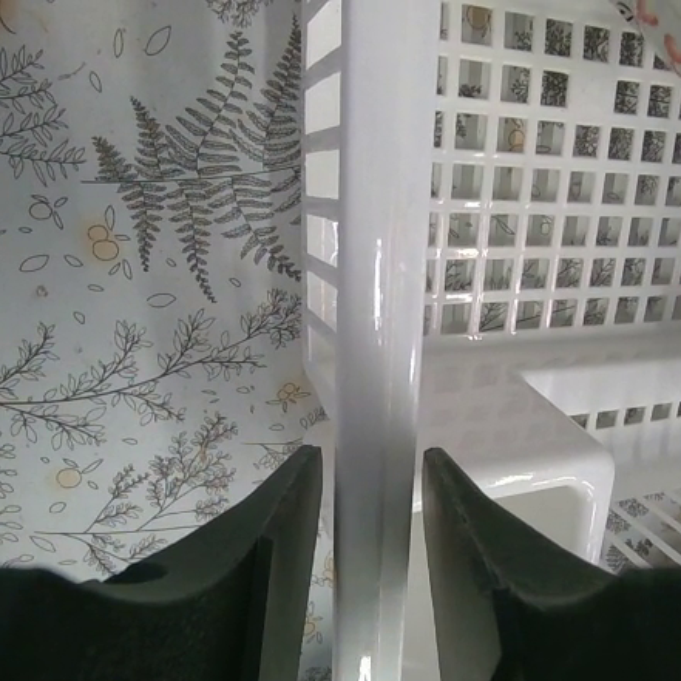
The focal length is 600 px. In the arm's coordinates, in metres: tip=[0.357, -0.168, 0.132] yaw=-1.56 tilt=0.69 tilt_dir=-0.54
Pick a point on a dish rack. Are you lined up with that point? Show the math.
Dish rack: at (618, 258)
Going straight down, the gripper lands at: (368, 455)
Error right in the image ≈ 0.176 m
Error up in the image ≈ 0.031 m
Image right, in the arm's axes = (cos(yaw), sin(yaw)) = (cos(-1.56), sin(-1.56)) = (0.011, -1.000)
Image up, in the arm's axes = (-sin(yaw), cos(yaw)) = (1.000, 0.011)
Move = error right · image right + error up · image up = 0.176 · (0.011, -1.000) + 0.031 · (1.000, 0.011) = (0.033, -0.176) m
New position = tip + move = (0.357, -0.168) + (0.033, -0.176) = (0.390, -0.344) m
Length of the move = √(0.033² + (-0.176)²) = 0.179 m
Lined up (within 0.02 m)? 0.179 ≥ 0.02, so no
